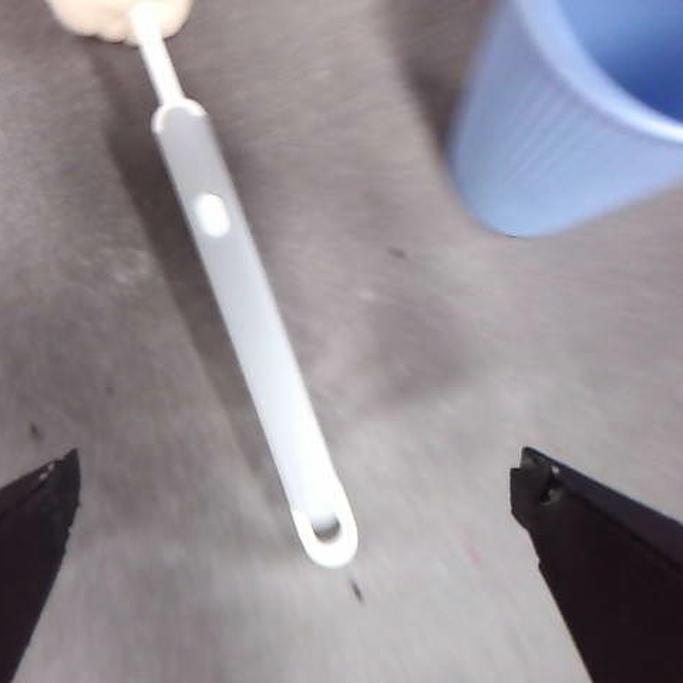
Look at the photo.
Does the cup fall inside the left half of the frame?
No.
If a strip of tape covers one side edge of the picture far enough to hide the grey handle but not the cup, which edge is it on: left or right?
Left.
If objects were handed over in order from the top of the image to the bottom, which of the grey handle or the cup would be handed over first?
The cup.
